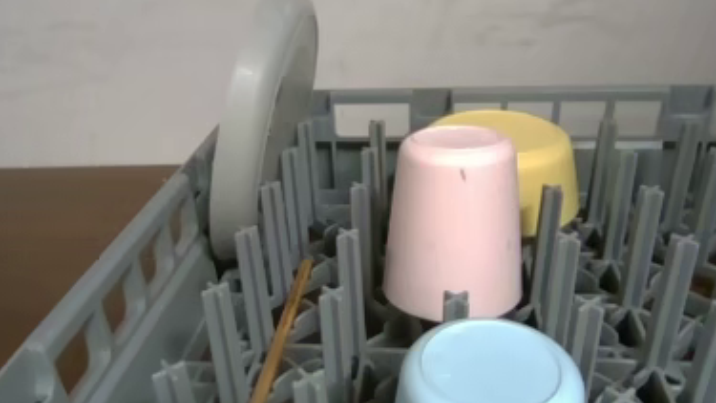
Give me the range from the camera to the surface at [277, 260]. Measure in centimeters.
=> ~38.6 cm
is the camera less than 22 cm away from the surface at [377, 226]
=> no
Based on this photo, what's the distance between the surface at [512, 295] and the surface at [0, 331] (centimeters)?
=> ~33.4 cm
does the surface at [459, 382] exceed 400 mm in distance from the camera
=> no
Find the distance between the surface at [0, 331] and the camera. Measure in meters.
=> ~0.405 m
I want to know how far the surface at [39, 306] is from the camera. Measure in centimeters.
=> ~42.8 cm
